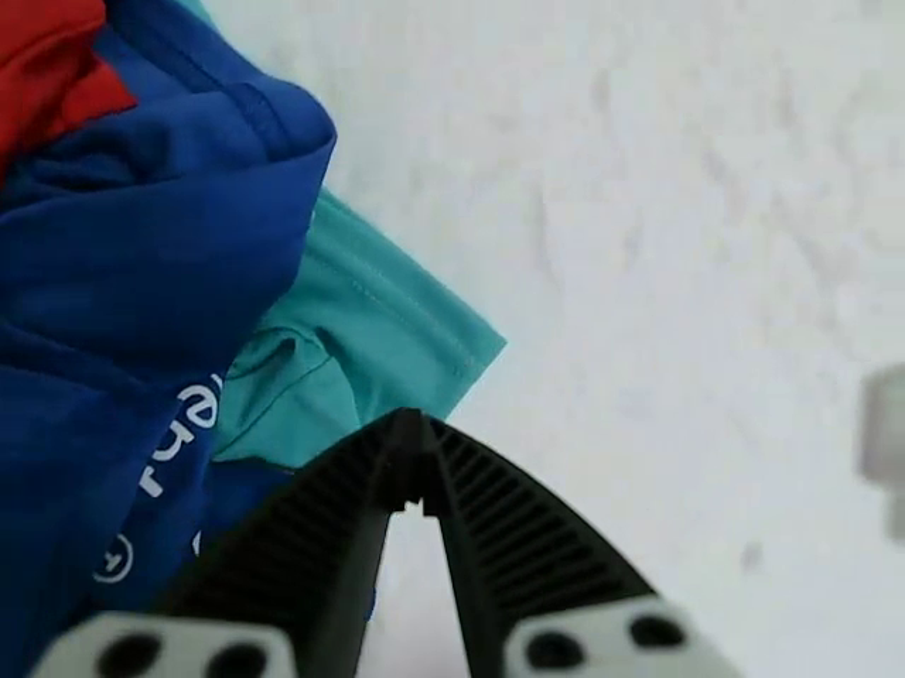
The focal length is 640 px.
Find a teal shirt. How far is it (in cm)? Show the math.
Location: (368, 353)
Edges: (263, 457), (417, 265)
Apparent size = sqrt((417 - 263)^2 + (457 - 265)^2) = 246 px
True size ≈ 7.3 cm
Distance from the camera = focal length * true size / apparent size = 640 * 7.3 / 246 = 19.0 cm
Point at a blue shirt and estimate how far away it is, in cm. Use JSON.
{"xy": [113, 283], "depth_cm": 14.0}
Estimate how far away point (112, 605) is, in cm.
15.3
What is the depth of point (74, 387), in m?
0.145
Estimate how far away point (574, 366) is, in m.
0.189
